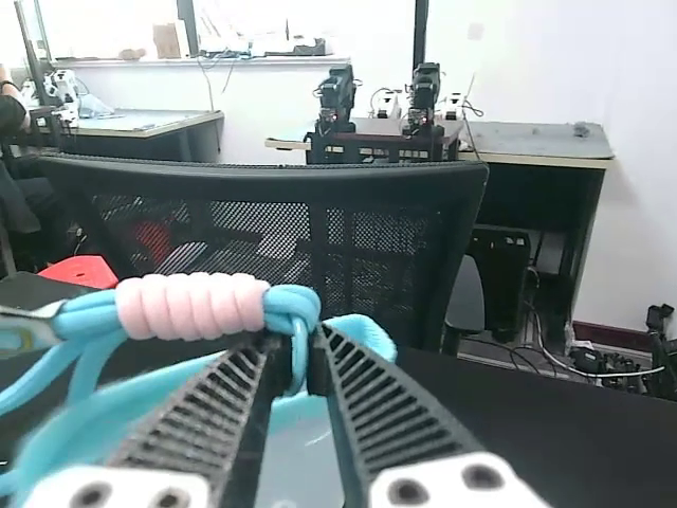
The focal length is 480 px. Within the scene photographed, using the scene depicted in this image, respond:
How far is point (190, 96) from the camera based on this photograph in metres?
2.127

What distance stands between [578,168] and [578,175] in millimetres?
21

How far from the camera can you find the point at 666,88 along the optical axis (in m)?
1.273

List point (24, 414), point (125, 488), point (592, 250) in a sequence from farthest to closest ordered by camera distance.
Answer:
1. point (592, 250)
2. point (24, 414)
3. point (125, 488)

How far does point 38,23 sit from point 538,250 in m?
2.402

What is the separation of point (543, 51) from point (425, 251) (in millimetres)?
1258

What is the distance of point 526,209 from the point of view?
150.4cm

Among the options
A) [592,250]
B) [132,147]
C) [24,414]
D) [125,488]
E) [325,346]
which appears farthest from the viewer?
[132,147]

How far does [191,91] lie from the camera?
2.115m

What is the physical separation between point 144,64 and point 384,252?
2.044 metres

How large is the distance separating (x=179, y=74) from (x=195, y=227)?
1821 mm

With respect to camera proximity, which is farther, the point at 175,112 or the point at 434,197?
the point at 175,112

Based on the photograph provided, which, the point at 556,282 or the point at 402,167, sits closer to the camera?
the point at 402,167

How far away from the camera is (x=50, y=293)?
64.3 centimetres

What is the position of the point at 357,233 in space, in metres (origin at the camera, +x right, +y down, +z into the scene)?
(0.026, -0.015, 0.498)

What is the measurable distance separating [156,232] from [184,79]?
5.824ft

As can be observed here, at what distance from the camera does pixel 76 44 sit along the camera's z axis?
232.5 cm

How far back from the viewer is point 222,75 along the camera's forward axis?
202.6 cm

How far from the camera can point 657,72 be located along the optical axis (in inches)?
50.57

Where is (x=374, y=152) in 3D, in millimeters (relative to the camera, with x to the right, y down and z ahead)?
(106, -237, 1194)

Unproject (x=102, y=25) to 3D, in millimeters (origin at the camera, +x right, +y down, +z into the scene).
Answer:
(-1069, -1032, 2236)

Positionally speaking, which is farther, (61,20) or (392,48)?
(61,20)

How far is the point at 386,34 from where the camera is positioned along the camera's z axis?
168.5 cm
